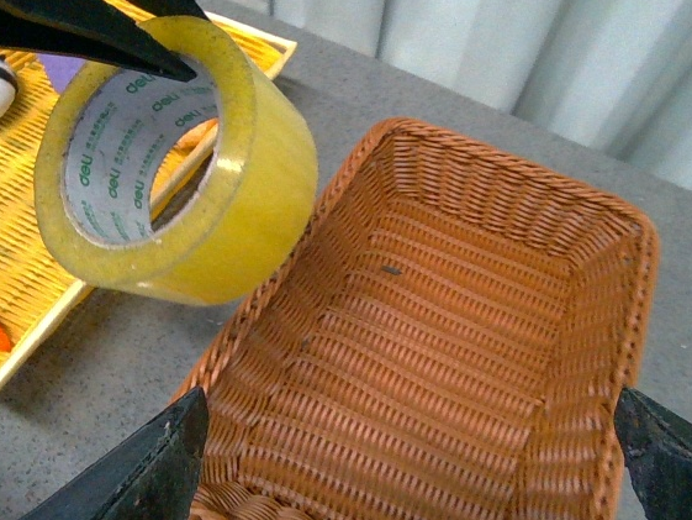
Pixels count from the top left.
For alignment with the tape @ (116, 122), how should the TCP move across and up or down in its own frame in cm? A rough figure will do. Answer: 12 cm left, 3 cm up
What is the forward (approach-axis) distance from the jaw tips to the tape @ (116, 122) in cm? A rough figure will do. Answer: 15 cm
Work out how far the basket @ (417, 383) is from the camera's viewpoint. Report lengths in cm. A rough figure will do. Answer: 35 cm
